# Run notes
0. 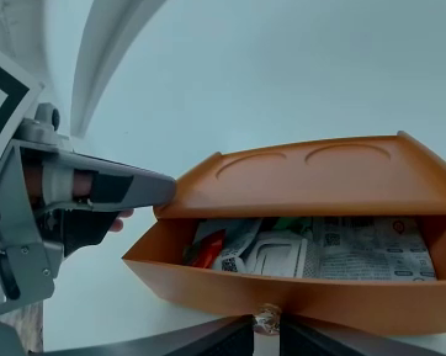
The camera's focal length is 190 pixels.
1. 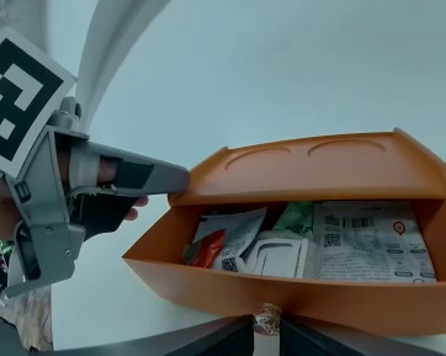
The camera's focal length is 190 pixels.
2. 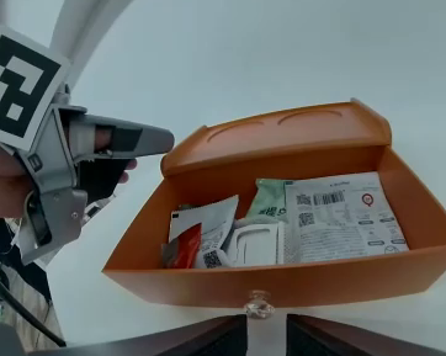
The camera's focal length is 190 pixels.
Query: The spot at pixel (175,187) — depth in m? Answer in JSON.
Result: {"result_m": 0.246}
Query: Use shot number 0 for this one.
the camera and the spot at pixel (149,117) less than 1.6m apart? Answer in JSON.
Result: {"result": true}
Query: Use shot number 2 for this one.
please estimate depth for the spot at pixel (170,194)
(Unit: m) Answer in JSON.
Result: {"result_m": 0.238}
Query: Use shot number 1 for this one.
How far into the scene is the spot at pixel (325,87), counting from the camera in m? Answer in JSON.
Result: {"result_m": 0.348}
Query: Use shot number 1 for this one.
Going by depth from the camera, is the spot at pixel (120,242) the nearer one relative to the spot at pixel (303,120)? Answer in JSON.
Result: {"result": true}
